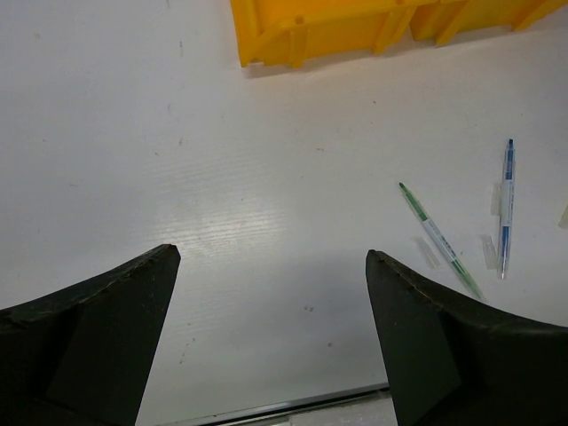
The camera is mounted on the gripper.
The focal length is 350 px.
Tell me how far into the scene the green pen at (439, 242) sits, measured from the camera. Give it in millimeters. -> 349 mm
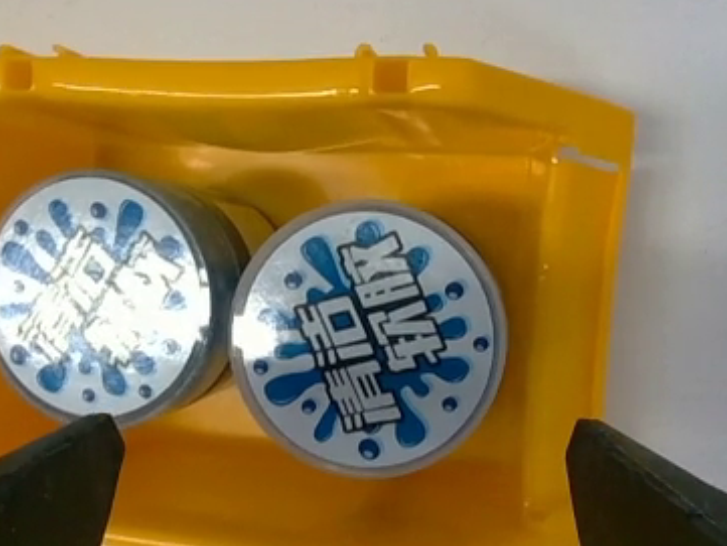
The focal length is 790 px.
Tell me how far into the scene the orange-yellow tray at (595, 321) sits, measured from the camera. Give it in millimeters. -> 205 mm
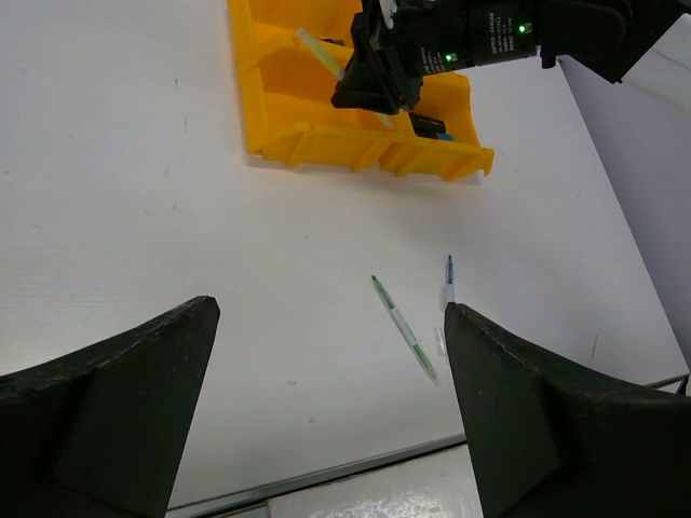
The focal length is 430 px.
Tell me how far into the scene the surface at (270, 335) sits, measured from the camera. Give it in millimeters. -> 422 mm
